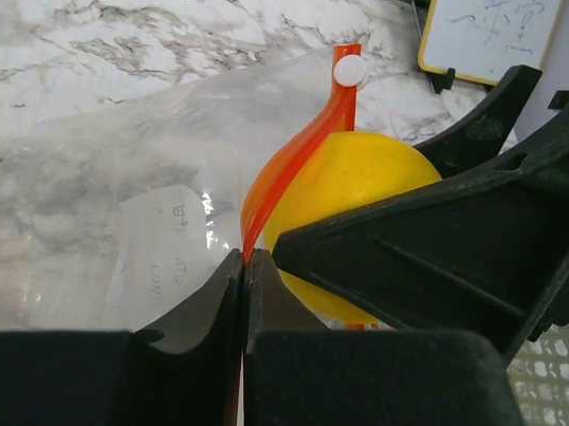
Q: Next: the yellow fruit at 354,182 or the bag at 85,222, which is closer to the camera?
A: the yellow fruit
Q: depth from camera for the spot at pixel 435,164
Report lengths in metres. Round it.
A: approximately 0.21 m
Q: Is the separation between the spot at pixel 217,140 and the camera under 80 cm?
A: yes
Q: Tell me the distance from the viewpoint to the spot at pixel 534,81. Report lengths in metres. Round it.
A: approximately 0.19 m
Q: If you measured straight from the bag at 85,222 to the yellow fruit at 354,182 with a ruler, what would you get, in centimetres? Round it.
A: approximately 28 cm
